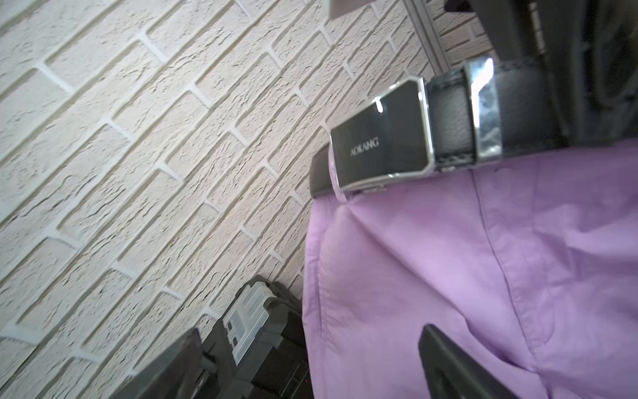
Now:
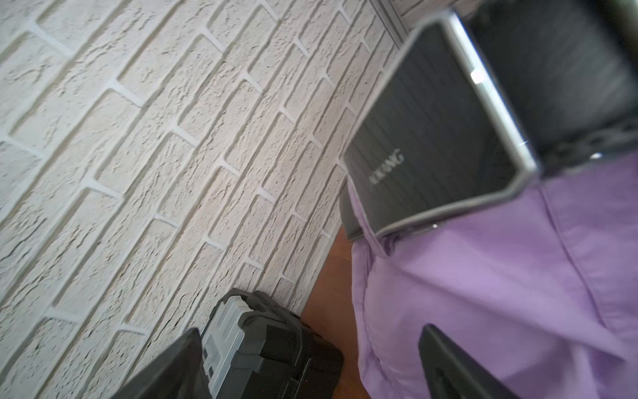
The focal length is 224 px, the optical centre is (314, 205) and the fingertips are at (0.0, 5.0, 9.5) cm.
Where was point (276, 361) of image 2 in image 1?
[292, 342]
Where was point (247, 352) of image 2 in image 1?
[269, 330]
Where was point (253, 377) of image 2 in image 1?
[272, 351]
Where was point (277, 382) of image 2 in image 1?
[291, 361]
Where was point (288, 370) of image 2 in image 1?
[301, 353]
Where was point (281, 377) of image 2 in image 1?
[294, 358]
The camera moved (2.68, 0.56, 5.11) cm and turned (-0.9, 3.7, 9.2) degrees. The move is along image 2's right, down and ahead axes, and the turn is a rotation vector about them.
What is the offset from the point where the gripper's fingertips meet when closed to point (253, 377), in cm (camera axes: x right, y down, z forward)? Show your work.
Match in image 1: (272, 351)
Lens distortion: small
With the camera's turn undone = (272, 351) rotated by (0.9, -3.7, -9.2) degrees = (281, 354)
Disparity in x = 281 - 253 = 28 px
Pixels from centre = 281 - 314 = -33 px
Depth = (focal length × move right - pixels from centre × move ahead) / disparity = (224 × 2.68 - (-33) × 5.11) / 28 = (600.32 - (-168.63)) / 28 = 768.95 / 28 = 27.5 cm
Right of the camera ≈ -7.5 cm
Down from the camera ≈ 19.7 cm
Offset = (right, down, depth) - fingertips = (-7.5, 19.7, 27.5) - (0.0, 5.0, 9.5) = (-7.5, 14.7, 18.0) cm
Would closing now pinch that exact spot? no
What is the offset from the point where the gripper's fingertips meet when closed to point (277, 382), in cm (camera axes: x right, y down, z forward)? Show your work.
Match in image 1: (291, 361)
Lens distortion: small, but non-square pixels can throw off triangulation
Depth by eye ≈ 29.4 cm
Right of the camera ≈ -4.8 cm
Down from the camera ≈ 21.7 cm
Offset = (right, down, depth) - fingertips = (-4.8, 21.7, 29.4) - (0.0, 5.0, 9.5) = (-4.8, 16.7, 19.9) cm
Would closing now pinch that exact spot? no
